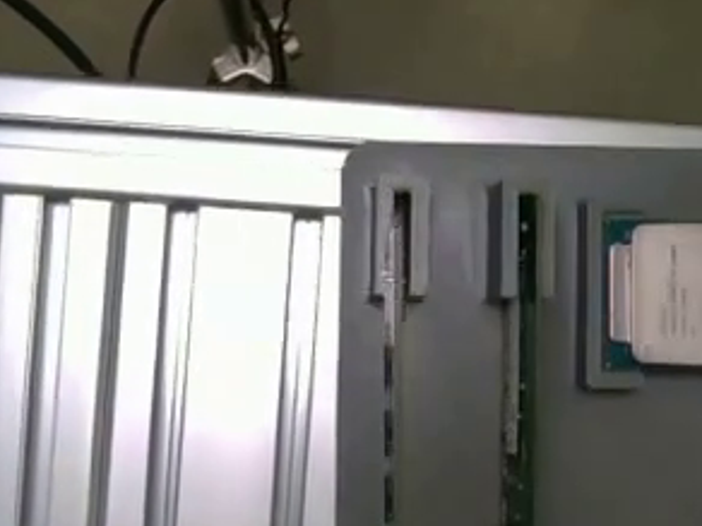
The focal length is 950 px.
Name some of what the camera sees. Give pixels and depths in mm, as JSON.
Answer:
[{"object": "ram", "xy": [515, 428], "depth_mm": 282}, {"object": "processor", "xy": [691, 296], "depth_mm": 285}]

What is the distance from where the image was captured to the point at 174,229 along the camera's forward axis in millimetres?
301

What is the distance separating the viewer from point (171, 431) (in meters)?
0.293

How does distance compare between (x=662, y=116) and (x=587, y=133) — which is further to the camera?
(x=662, y=116)

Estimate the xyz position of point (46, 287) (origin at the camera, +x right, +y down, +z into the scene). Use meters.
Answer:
(-0.096, 0.008, 0.295)

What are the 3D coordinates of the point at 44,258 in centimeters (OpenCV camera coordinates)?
(-9.7, -0.1, 29.6)

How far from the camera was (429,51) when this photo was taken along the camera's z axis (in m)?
1.170

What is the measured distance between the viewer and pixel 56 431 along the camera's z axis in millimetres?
290

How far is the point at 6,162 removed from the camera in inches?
11.69

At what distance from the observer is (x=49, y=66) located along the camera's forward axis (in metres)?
1.134

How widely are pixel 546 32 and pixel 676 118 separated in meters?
0.190

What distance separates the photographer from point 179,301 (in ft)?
0.978

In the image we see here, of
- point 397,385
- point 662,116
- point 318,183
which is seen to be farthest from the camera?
point 662,116

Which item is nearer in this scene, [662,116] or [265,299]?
[265,299]

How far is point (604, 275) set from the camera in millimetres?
288

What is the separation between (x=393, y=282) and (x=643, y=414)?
89 mm

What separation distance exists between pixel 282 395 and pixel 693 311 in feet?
0.417

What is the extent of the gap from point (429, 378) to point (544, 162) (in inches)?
3.00
